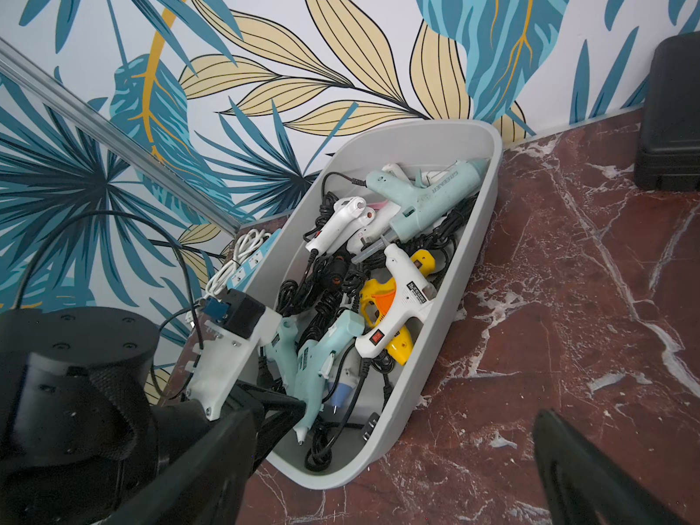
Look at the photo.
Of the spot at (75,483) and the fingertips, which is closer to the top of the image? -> The fingertips.
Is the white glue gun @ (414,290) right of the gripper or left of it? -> Right.
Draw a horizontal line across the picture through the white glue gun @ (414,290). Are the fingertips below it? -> Yes.
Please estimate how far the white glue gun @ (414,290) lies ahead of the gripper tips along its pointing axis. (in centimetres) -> 23.4 centimetres.
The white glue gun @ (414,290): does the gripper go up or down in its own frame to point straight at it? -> Down.
